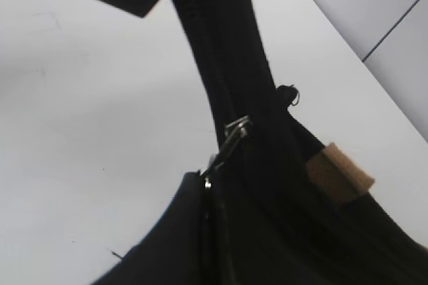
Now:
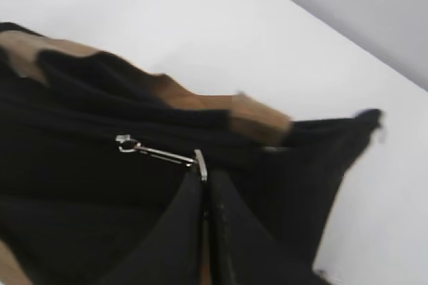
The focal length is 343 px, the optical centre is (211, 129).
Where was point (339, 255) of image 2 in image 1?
out of view
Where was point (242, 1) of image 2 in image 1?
[394, 129]
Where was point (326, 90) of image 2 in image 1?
out of view
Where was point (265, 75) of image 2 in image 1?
[404, 212]
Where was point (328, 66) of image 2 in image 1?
out of view
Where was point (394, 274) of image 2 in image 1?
out of view
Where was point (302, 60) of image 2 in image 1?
out of view
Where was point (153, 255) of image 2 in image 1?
on the gripper
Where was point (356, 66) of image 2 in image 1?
out of view
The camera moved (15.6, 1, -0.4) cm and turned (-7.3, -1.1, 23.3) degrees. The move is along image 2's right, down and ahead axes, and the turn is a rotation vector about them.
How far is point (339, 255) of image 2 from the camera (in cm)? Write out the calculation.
Same point in image 1: out of view, so can't triangulate
Depth ≈ 29.4 cm
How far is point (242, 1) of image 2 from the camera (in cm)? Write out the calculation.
Same point in image 1: (394, 129)
Lens distortion: small
Without the rotation = (394, 129) rotated by (7.3, 1.1, -23.3) degrees = (382, 10)
Shift in x = 382 − 242 = 140 px
Pixels from centre = 382 − 211 = 171 px
Depth = (focal length × move right − pixels from centre × move ahead) / shift = (343 × 15.6 − 171 × (-0.4)) / 140 = (5350.8 − (-68.4)) / 140 = 5419.2 / 140 = 38.7 cm
